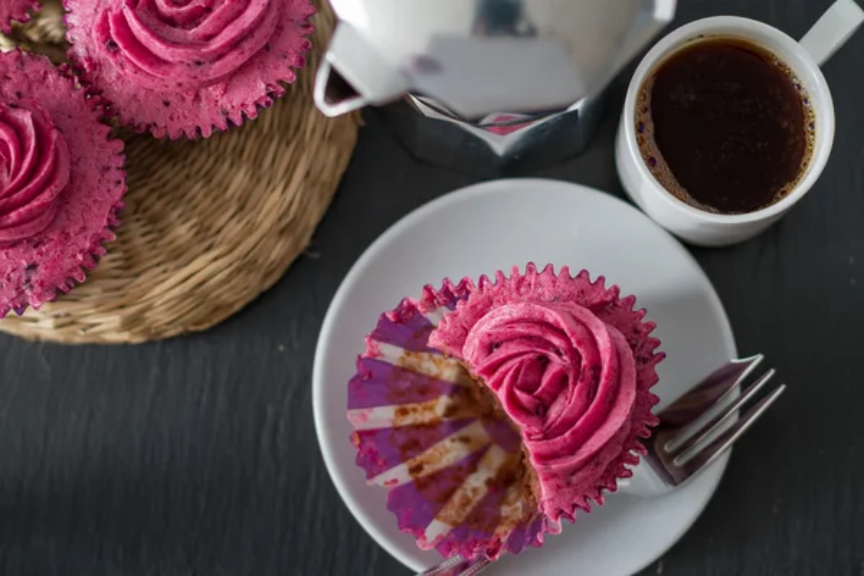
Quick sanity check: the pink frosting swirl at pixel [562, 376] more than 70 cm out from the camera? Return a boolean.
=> false
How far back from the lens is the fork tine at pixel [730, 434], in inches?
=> around 17.3 in
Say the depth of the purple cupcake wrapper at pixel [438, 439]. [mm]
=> around 462 mm
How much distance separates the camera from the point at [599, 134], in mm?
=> around 481 mm
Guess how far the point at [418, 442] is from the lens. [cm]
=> around 45.9 cm
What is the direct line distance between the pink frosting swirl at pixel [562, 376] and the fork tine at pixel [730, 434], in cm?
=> around 7.2 cm
